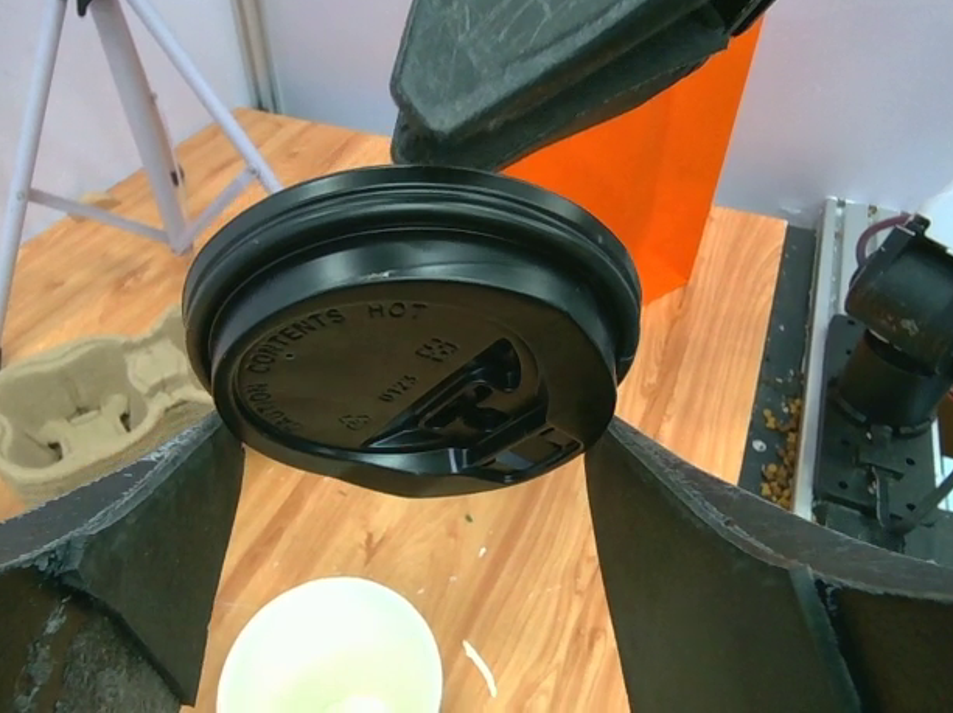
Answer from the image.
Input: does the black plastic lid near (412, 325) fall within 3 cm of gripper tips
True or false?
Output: false
